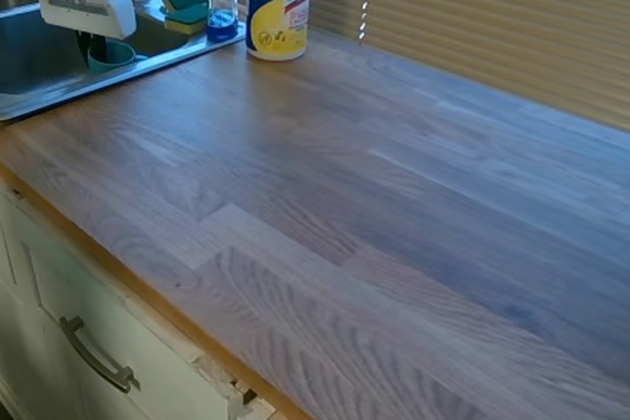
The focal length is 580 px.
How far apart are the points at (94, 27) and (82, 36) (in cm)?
5.2
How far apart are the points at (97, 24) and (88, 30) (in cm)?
3.1
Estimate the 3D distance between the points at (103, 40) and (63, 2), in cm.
9.4
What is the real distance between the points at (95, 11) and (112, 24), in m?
0.04
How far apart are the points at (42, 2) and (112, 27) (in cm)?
16.6
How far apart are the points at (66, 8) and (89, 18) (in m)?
0.06
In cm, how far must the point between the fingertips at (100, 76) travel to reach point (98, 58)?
4.7
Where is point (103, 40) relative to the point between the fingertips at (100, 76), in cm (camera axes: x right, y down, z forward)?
1.6, -5.9, -4.6
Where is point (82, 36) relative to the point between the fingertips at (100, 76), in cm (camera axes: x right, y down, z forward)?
-2.1, -6.7, -4.7
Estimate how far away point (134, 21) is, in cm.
99.4
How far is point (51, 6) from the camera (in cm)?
104.7
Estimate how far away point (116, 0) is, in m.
0.96
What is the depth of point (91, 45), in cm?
105.0
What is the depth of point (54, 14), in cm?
105.2
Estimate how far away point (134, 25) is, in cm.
99.6
